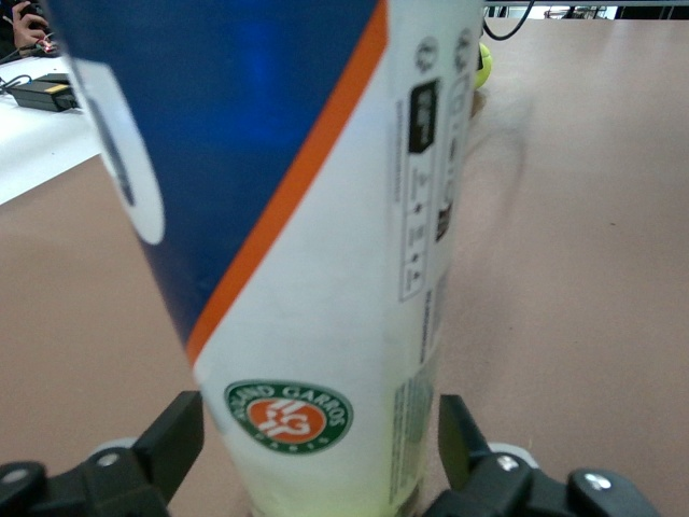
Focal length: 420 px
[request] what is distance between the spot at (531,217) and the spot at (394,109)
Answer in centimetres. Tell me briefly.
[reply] 32.3 cm
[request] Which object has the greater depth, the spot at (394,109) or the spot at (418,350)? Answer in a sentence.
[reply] The spot at (418,350) is farther.
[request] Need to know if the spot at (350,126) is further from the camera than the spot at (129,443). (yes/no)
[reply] No.
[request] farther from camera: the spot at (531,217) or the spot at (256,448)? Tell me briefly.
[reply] Farther: the spot at (531,217)
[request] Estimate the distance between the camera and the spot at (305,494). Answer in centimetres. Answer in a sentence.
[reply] The depth is 13.7 cm.
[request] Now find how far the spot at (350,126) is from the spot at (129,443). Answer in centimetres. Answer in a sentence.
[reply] They're about 20.8 cm apart.
